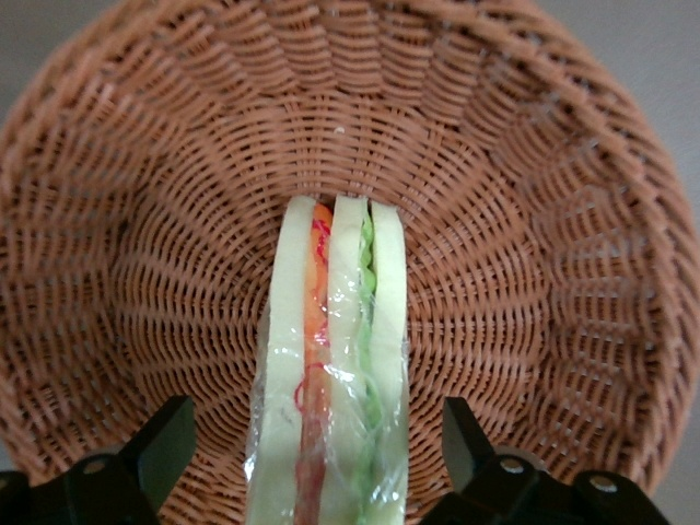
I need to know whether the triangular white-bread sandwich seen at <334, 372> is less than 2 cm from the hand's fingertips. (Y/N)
N
